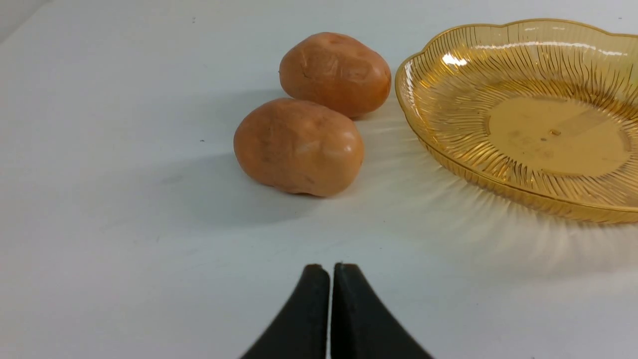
Q1. The spot at [514, 149] or the spot at [569, 205], which one's closer?
(a) the spot at [514, 149] (b) the spot at [569, 205]
A1. (b)

Q2. Give me the depth of the spot at [529, 105].
(a) 21.8cm (b) 38.1cm
A2. (b)

Q3. Of the spot at [517, 64] and the spot at [494, 248], which one is farther from the camera?
(a) the spot at [517, 64] (b) the spot at [494, 248]
A3. (a)

